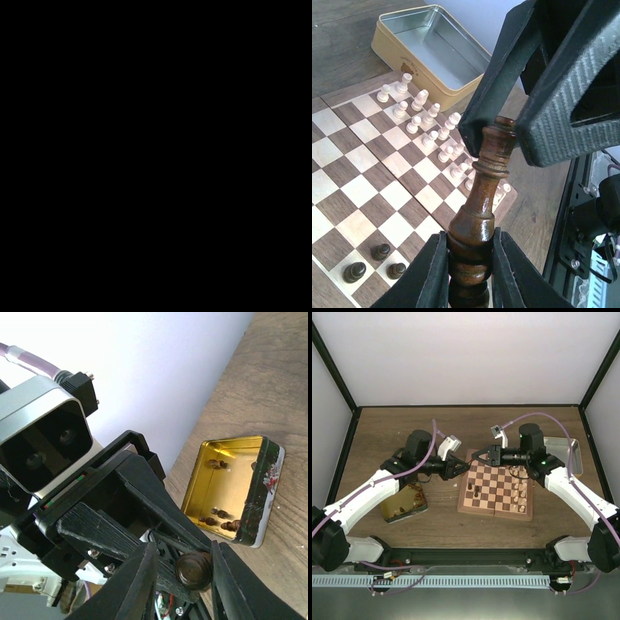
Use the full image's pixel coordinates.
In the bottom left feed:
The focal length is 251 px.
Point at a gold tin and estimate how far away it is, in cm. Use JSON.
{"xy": [257, 504], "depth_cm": 37.4}
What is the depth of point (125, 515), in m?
0.176
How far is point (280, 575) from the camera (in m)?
0.338
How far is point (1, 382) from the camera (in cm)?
17.0
